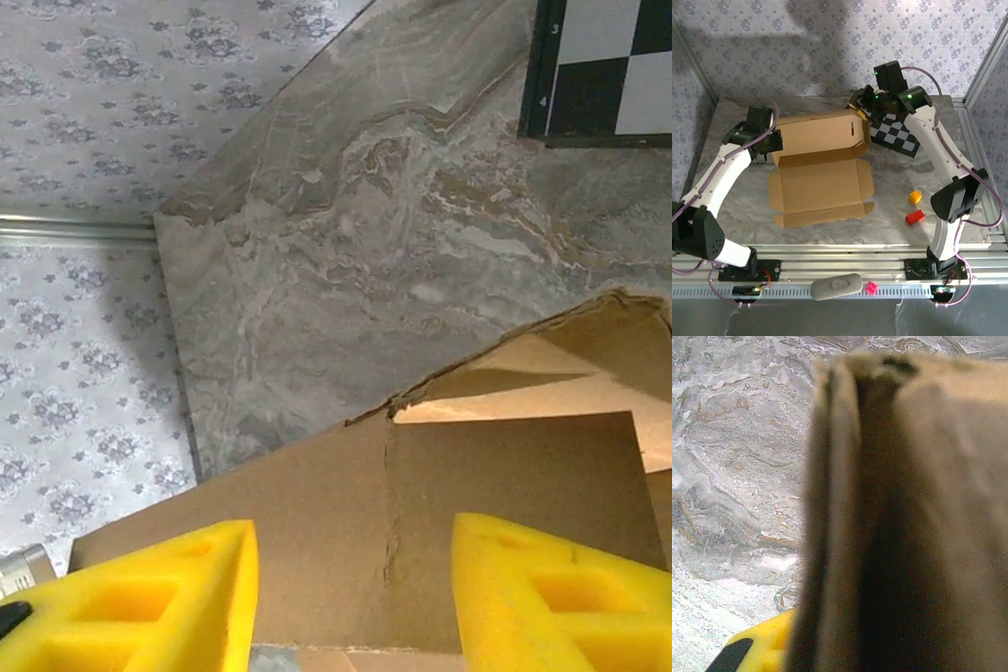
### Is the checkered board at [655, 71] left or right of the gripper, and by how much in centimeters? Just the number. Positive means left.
-15.9

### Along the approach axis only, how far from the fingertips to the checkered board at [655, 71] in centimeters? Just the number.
24.2

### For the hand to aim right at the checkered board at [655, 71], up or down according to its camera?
up

